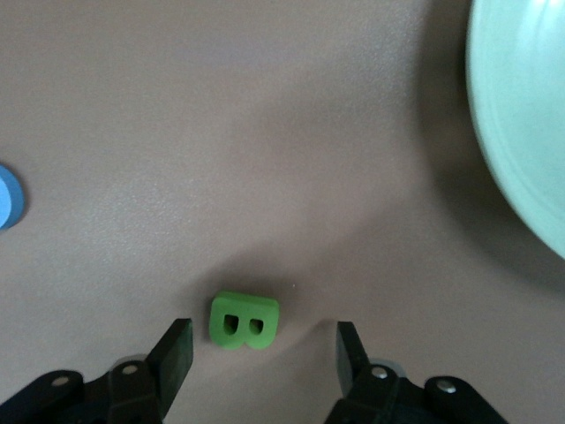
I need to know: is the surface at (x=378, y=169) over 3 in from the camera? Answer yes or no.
yes
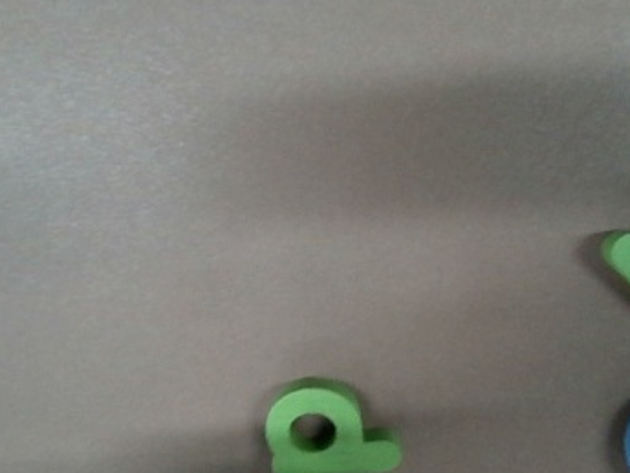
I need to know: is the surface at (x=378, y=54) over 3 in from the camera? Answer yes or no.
yes
